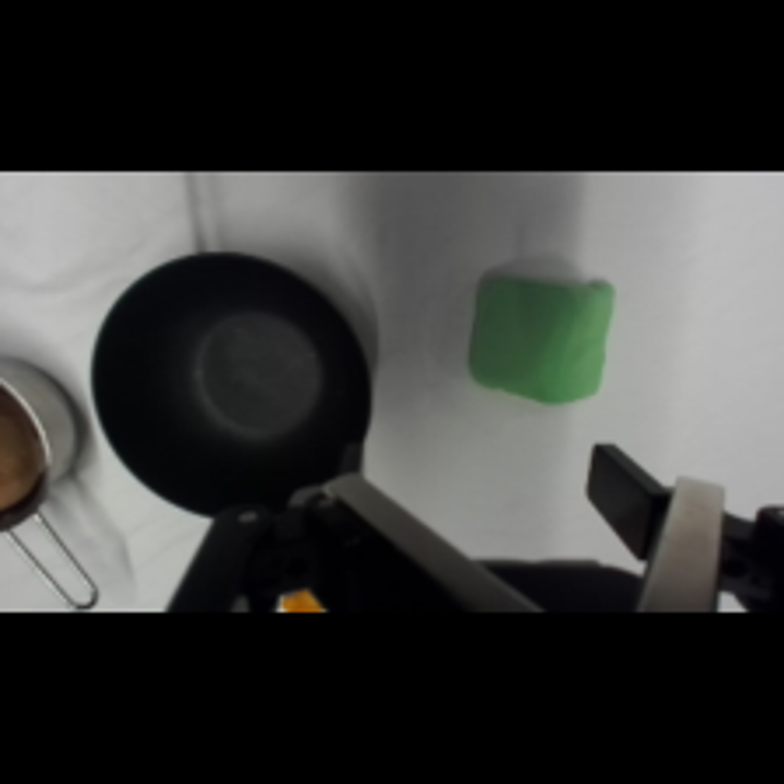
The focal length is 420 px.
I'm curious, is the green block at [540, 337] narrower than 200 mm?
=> yes
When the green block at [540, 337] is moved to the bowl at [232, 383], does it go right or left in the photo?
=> left
